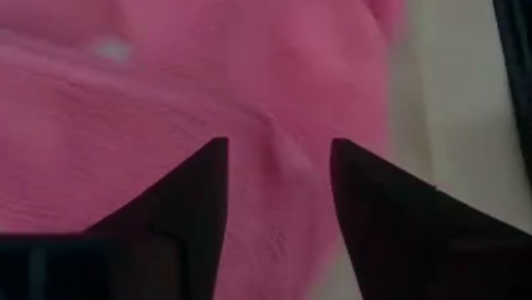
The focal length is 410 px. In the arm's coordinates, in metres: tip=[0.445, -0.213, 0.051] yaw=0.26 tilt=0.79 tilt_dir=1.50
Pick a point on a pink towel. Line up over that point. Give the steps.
Pink towel: at (124, 11)
Spot straight below the gripper: (237, 189)
Gap right in the picture ≈ -0.049 m
Gap up in the picture ≈ 0.065 m
Picture right, in the arm's axes = (cos(yaw), sin(yaw)) = (cos(0.26), sin(0.26)) = (0.966, 0.257)
Picture up, in the arm's axes = (-sin(yaw), cos(yaw)) = (-0.257, 0.966)
Move = gap right · picture right + gap up · picture up = -0.049 · (0.966, 0.257) + 0.065 · (-0.257, 0.966) = (-0.064, 0.050) m
New position = tip + move = (0.445, -0.213) + (-0.064, 0.050) = (0.381, -0.163) m
Length of the move = √((-0.064)² + 0.050²) = 0.081 m
Lined up to begin with (within 0.02 m)? 0.081 ≥ 0.02, so no
